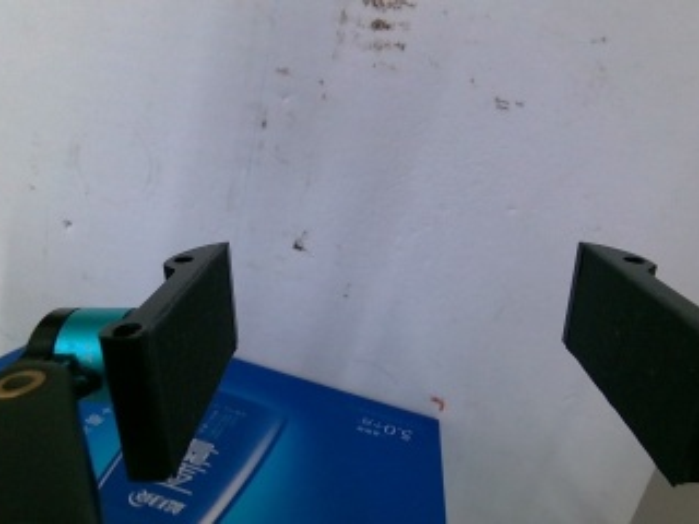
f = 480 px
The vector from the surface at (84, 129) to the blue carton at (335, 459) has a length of 0.251 metres.
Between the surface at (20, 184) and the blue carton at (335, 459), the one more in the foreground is the blue carton at (335, 459).
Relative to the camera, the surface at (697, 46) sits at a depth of 0.245 metres.
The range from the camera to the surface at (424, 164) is 0.277 metres.
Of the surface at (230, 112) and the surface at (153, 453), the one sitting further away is the surface at (230, 112).
